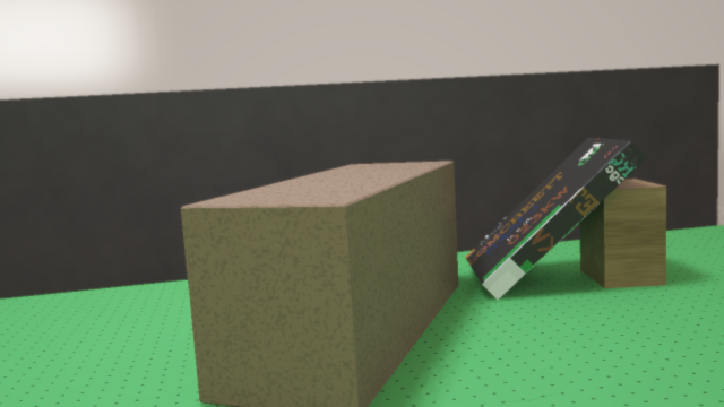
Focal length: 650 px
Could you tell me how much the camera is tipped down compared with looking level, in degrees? 7
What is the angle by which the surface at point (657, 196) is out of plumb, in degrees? 0
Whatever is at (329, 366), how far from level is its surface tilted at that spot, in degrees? 90
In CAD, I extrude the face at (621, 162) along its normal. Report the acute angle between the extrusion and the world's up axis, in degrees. 90
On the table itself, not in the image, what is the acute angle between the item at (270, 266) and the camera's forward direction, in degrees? 20
